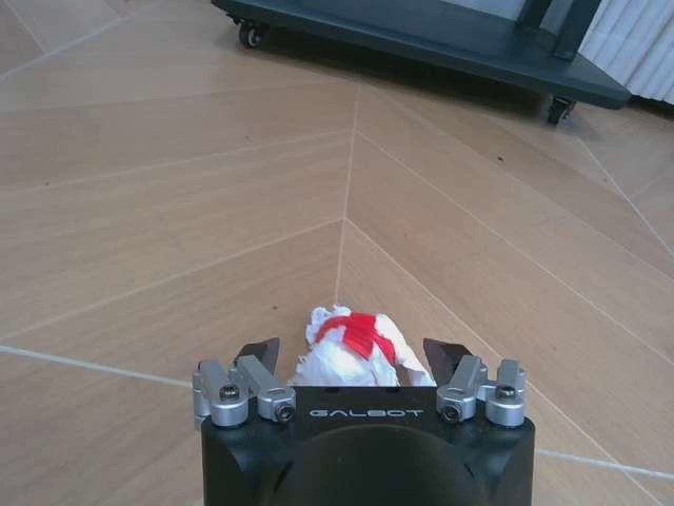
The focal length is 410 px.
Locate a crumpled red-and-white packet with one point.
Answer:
(352, 342)

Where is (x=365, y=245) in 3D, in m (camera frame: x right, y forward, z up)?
(0.029, 0.348, 0.010)

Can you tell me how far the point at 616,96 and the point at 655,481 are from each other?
57.8cm

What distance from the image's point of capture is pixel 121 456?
0.192 meters

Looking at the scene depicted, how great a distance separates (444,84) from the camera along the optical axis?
709 millimetres

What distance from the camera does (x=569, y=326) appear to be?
0.326m

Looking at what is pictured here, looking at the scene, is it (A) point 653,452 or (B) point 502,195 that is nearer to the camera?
(A) point 653,452

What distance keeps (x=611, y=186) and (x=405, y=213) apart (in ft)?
1.158

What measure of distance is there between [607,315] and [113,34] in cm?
70.3

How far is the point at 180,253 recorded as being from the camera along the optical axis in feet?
0.975

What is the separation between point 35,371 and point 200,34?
0.609m

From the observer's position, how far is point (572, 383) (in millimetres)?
283

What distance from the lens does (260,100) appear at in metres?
0.514

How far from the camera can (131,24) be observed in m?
0.627

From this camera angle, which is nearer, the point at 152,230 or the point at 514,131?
the point at 152,230

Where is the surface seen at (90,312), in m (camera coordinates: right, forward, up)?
(-0.146, 0.246, -0.034)

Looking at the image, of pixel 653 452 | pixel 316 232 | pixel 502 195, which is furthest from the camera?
pixel 502 195

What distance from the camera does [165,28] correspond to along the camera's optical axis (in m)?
0.639
